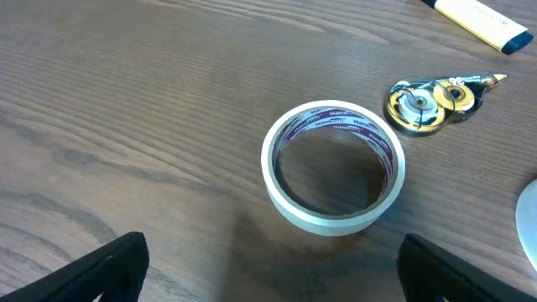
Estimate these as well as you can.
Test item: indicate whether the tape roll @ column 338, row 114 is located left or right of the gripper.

Right.

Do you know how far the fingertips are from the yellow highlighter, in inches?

About 10.8 inches.

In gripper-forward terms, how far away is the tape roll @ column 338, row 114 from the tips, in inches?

About 4.6 inches.

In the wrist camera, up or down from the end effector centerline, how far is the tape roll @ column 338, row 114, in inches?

Up: 0.4 inches.

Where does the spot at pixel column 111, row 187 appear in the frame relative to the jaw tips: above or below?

Above.

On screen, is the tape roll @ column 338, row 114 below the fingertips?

No.

